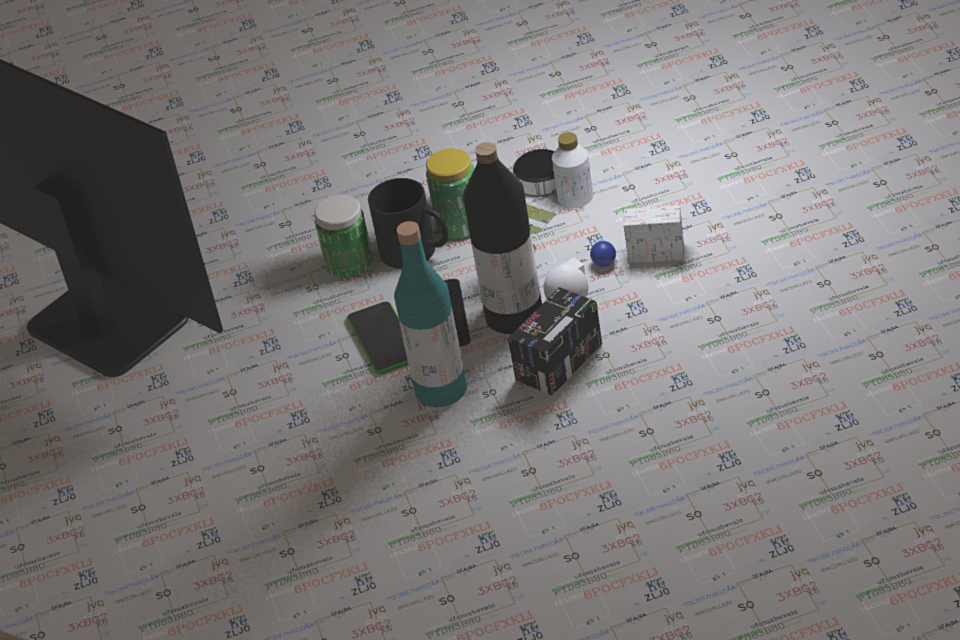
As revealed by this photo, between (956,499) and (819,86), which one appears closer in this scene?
(956,499)

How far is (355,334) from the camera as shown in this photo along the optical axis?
3.305m

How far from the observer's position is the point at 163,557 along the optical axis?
302.4cm

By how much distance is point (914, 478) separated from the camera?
9.645 feet

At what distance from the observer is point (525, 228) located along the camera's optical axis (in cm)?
316.5

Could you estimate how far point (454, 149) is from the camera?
3410 mm

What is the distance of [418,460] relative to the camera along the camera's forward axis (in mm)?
3096

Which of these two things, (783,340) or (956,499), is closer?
(956,499)

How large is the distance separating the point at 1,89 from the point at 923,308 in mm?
1360

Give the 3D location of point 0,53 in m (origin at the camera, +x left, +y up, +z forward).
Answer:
(0.875, 0.486, 4.040)

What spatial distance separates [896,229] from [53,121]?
1.252m

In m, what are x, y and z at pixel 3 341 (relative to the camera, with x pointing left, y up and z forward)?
(0.736, -0.033, 3.419)

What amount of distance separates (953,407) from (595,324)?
20.47 inches

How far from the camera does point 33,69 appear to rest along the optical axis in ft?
13.073

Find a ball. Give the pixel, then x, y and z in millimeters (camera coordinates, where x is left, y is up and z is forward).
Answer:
[603,253], at (-186, 100, 3325)

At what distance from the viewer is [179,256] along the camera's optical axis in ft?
10.218

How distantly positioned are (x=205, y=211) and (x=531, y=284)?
0.651 metres

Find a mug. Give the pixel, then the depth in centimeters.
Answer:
(398, 209), 344.7 centimeters

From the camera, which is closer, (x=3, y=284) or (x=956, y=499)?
(x=956, y=499)
